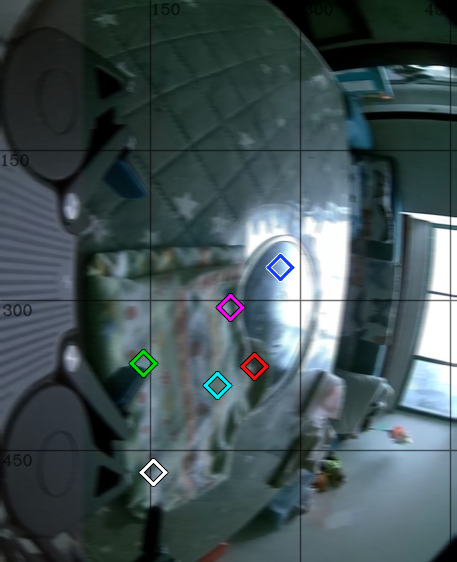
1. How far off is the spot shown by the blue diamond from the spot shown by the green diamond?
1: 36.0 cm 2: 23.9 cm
2
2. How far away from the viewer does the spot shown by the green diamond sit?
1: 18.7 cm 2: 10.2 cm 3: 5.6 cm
1
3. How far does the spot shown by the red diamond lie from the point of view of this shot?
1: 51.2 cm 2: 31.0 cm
2
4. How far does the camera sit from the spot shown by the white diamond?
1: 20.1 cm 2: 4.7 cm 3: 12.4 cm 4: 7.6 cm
1
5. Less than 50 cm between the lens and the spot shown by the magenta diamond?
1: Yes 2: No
1
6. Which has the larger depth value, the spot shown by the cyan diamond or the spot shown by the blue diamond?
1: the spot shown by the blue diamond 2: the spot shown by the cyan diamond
1
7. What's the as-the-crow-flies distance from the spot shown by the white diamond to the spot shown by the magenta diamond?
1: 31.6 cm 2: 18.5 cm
2
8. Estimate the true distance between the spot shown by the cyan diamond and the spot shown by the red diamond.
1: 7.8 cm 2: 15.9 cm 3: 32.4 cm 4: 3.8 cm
1
